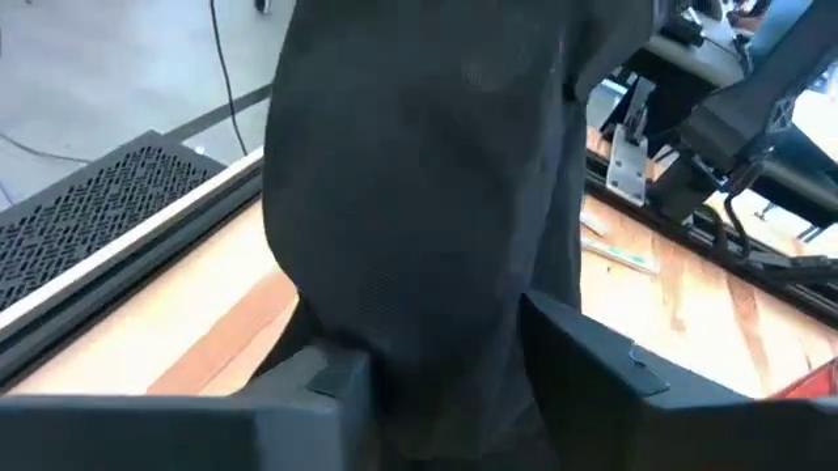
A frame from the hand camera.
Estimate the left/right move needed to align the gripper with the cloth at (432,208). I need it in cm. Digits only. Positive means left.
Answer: 0.8
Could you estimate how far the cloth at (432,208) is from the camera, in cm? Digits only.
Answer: 9.5
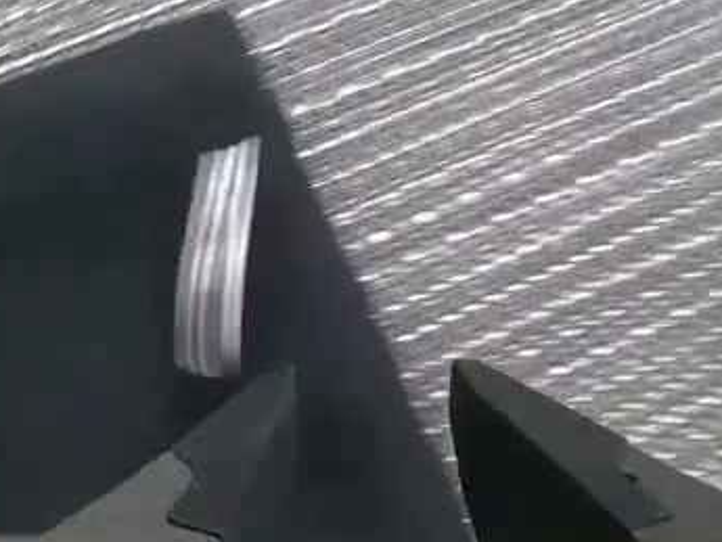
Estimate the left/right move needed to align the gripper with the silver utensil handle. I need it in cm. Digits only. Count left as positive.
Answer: 2.8
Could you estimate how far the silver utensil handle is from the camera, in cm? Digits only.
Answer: 12.8
